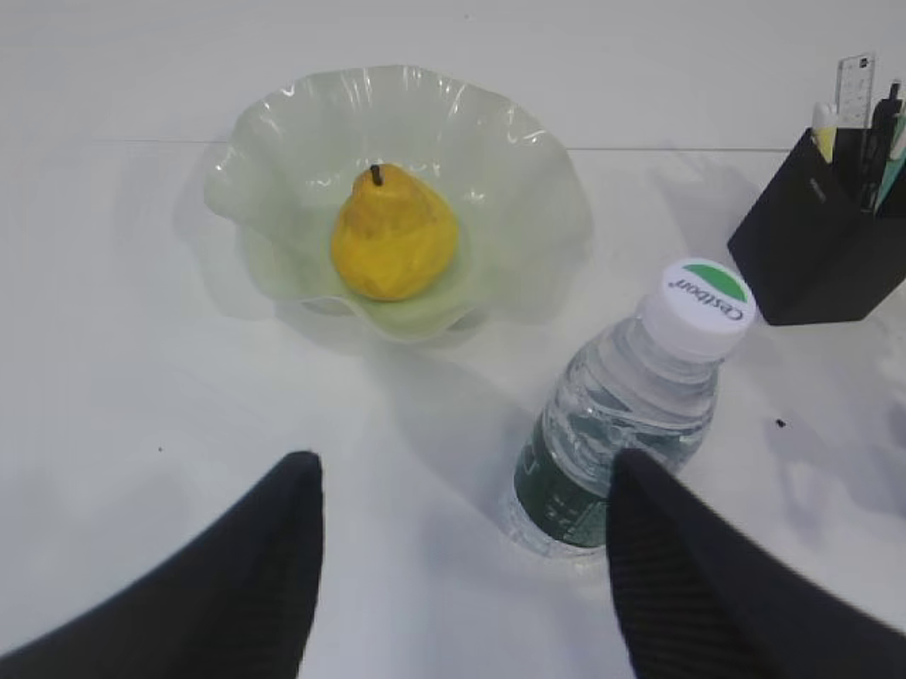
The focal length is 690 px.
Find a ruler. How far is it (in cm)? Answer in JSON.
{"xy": [854, 70], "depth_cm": 40.1}
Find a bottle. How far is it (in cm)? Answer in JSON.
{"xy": [640, 385], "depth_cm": 24.0}
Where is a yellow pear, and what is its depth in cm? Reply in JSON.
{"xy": [394, 241], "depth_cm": 37.0}
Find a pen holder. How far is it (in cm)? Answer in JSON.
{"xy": [818, 260], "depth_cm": 40.7}
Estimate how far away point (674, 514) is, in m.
0.094
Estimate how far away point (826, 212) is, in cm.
39.9
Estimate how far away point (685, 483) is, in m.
0.379
